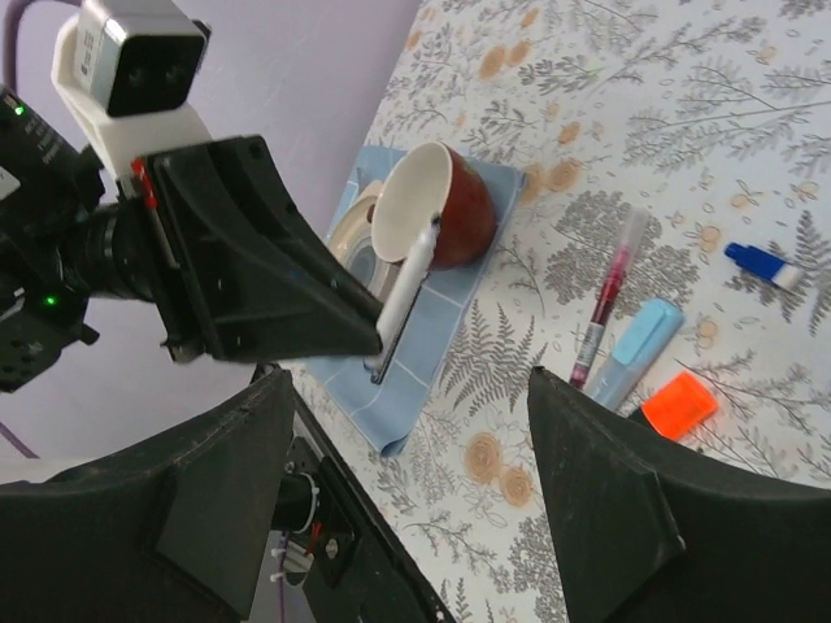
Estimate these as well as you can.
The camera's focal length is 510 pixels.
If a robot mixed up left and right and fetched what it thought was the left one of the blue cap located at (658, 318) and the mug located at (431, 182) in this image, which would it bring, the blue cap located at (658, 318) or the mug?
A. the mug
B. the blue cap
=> B. the blue cap
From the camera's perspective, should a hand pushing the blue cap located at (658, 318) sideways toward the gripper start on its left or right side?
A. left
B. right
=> B. right
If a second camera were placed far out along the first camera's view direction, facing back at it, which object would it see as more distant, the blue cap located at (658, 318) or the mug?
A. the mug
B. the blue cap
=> B. the blue cap
